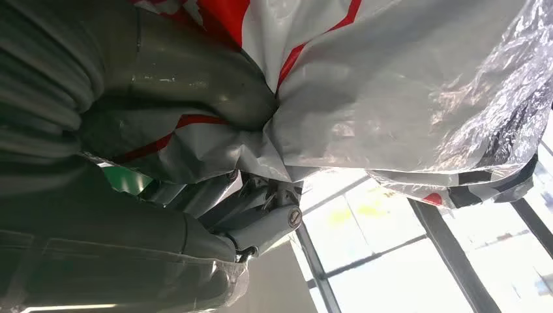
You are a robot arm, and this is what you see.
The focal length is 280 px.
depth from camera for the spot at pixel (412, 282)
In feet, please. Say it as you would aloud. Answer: seven feet
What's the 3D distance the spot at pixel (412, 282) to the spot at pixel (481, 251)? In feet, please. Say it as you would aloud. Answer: two feet
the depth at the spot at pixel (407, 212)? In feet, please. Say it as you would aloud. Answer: seven feet
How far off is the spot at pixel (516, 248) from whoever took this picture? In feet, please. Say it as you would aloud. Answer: six feet
